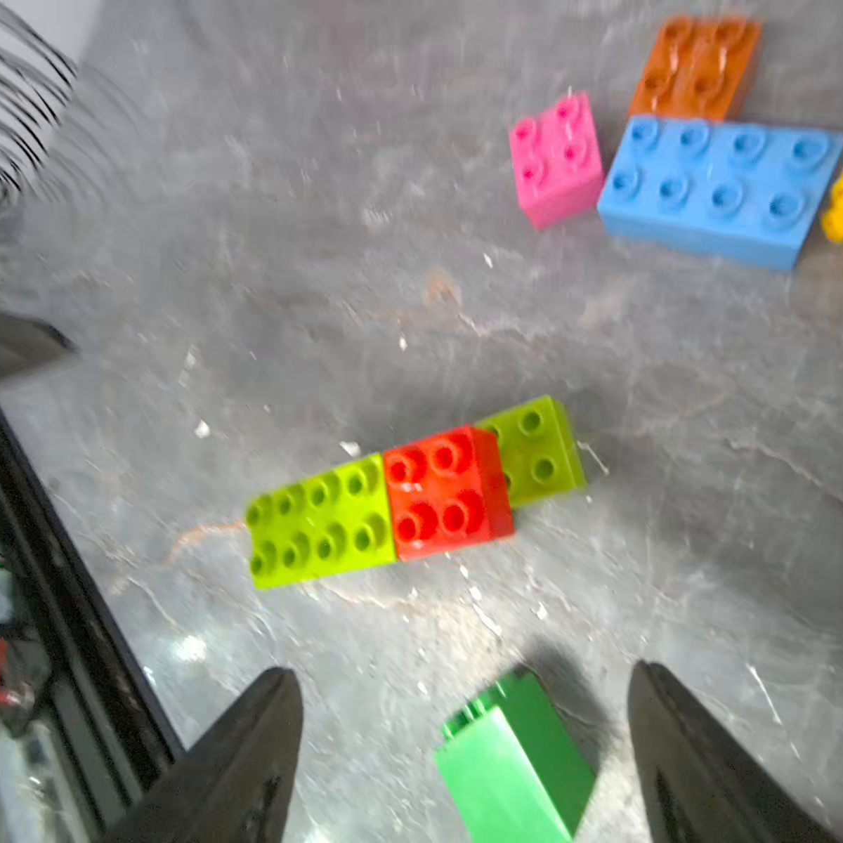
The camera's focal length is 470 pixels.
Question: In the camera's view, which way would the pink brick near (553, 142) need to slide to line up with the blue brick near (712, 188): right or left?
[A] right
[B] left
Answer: A

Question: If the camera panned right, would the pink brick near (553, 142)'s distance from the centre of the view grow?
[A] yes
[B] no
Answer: B

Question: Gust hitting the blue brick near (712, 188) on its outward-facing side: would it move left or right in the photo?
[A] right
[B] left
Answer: B

